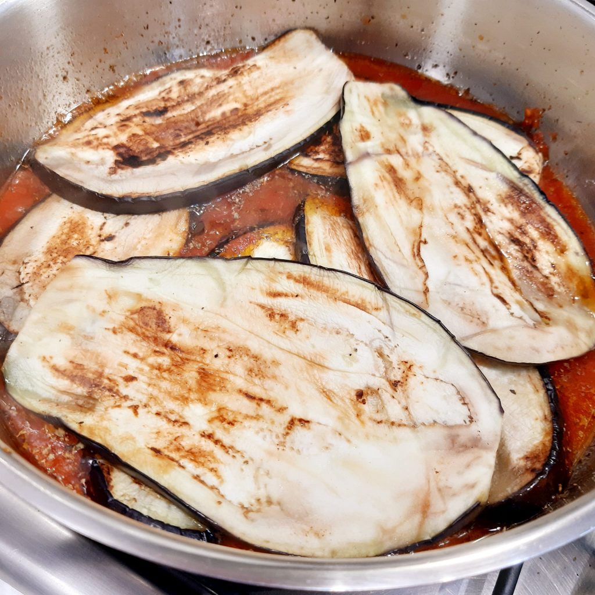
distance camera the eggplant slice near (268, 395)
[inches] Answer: 10.0 inches, roughly.
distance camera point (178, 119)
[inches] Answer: 12.8 inches, roughly.
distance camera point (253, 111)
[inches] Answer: 13.0 inches, roughly.
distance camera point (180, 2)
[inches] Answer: 13.5 inches, roughly.
